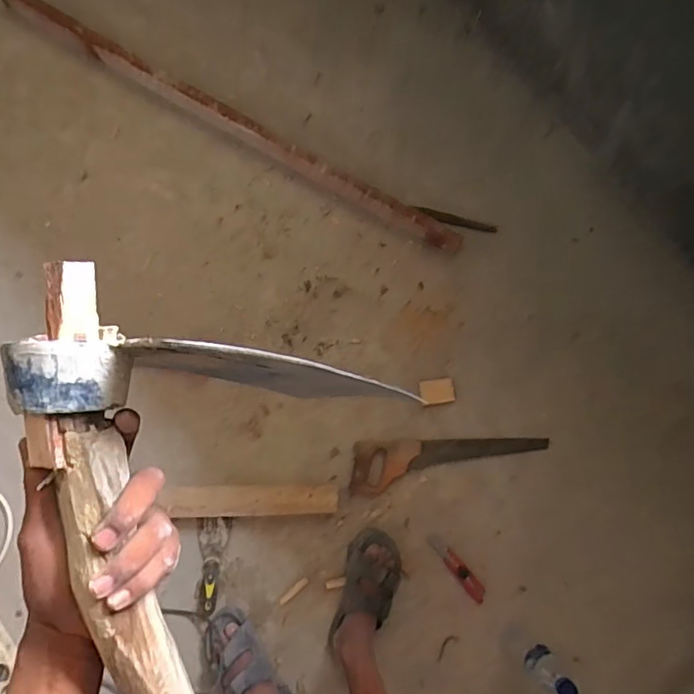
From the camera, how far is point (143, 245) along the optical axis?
3.584ft

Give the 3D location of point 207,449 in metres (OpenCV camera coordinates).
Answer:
(-0.295, 0.217, 1.056)

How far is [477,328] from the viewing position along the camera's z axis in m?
1.14

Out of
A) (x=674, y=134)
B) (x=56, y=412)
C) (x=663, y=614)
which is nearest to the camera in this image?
(x=56, y=412)

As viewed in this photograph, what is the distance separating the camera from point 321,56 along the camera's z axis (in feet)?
3.80

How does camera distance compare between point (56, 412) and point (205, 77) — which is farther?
point (205, 77)

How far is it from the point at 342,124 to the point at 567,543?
1.07 meters

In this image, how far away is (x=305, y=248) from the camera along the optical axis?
1.13 metres

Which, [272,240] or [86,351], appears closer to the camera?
[86,351]

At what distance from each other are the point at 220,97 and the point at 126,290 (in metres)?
0.50

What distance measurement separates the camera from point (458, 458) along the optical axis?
43.56 inches

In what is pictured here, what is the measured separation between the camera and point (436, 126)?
1.11 metres

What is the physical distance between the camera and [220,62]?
3.819 feet

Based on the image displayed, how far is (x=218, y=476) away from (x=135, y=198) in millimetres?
640

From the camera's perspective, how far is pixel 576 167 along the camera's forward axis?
45.70 inches

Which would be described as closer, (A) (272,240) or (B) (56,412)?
(B) (56,412)

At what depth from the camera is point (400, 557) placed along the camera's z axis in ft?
3.48

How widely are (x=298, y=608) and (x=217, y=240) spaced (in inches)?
32.05

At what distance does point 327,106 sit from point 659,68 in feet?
2.19

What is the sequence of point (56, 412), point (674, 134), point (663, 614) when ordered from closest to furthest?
point (56, 412)
point (674, 134)
point (663, 614)

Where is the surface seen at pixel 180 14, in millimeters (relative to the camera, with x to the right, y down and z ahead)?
(-386, -769, 1158)

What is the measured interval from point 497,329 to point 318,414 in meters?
0.45

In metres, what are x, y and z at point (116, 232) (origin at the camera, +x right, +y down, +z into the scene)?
(-0.505, -0.250, 1.096)
